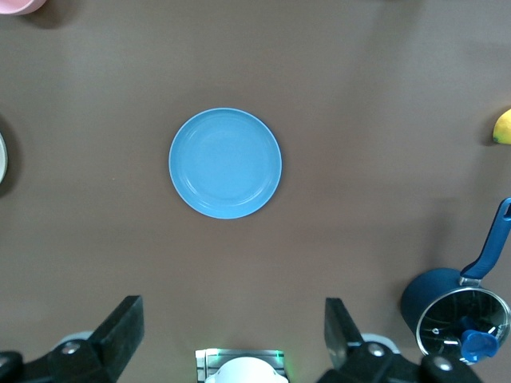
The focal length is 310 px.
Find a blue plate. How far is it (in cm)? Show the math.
Pixel: (224, 157)
Edge pixels: (169, 163), (281, 163)
Apparent size = 281 − 169 = 112 px
Physical size ≈ 20.2 cm
Distance from the camera = focal length × physical size ÷ apparent size = 310 × 20.2 ÷ 112 = 55.9 cm
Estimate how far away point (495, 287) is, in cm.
64.2
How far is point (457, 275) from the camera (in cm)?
59.8
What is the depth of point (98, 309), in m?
0.65
